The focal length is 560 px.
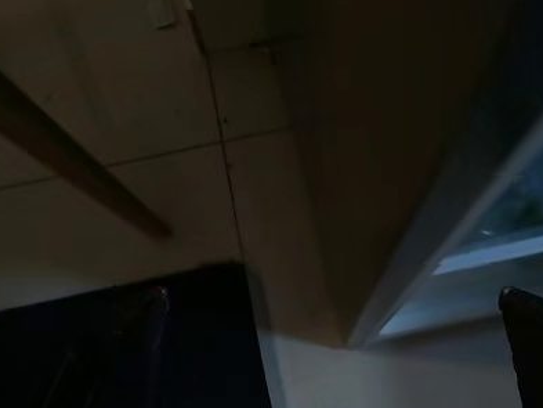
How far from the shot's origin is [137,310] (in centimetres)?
9.3

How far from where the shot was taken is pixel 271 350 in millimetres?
640

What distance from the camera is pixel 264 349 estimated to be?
2.102ft

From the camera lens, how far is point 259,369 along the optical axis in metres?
0.629

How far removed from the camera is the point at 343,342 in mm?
636

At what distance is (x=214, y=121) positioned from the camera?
0.743m

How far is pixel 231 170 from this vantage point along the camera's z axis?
71.7 centimetres
